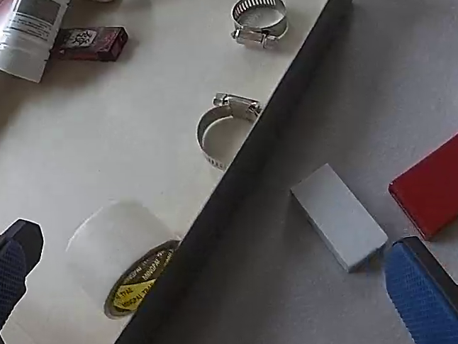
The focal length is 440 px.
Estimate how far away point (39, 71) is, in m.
0.287
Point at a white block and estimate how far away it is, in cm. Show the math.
Pixel: (334, 212)
Edges: (317, 233), (358, 200)
Apparent size = sqrt((358 - 317)**2 + (233 - 200)**2) = 53 px
Physical size ~ 2.4 cm
Distance from the camera = focal length * physical size / apparent size = 440 * 2.4 / 53 = 19.9 cm
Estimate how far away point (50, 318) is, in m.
0.201
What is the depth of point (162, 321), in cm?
18.7
